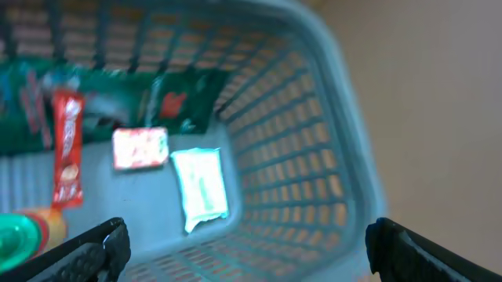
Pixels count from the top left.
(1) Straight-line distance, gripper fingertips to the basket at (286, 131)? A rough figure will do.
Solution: 11 inches
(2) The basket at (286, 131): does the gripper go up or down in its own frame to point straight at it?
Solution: down
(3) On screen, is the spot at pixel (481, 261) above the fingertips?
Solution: no
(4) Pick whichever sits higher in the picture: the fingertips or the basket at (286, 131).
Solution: the basket at (286, 131)
